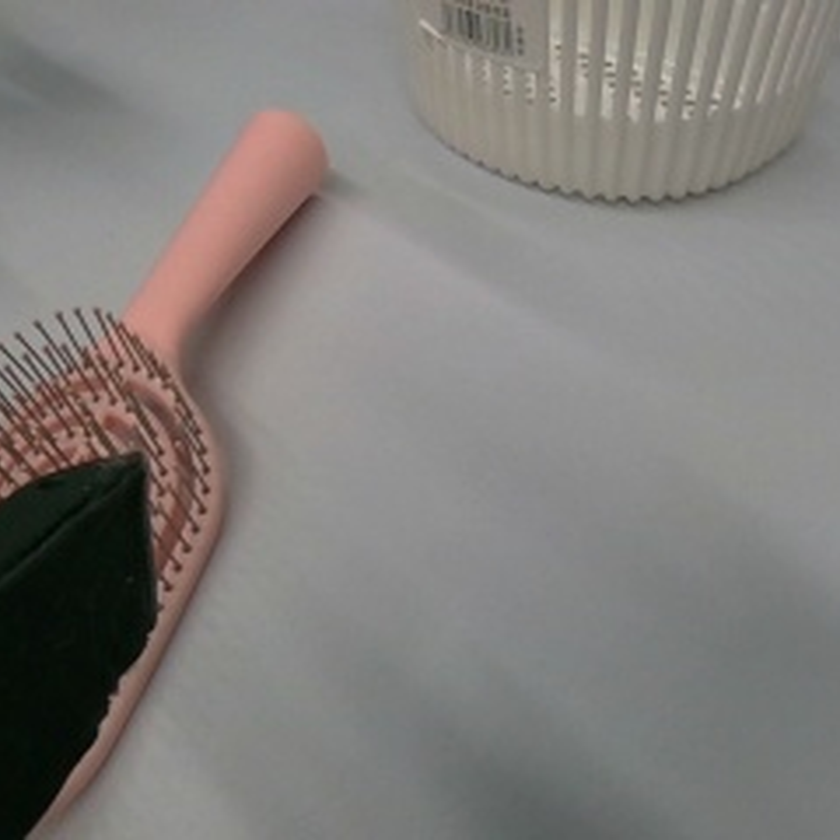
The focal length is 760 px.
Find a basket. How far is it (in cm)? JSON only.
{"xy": [624, 89], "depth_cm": 21.2}
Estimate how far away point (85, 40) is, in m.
0.358
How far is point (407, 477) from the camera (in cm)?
18.9
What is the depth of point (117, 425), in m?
0.193
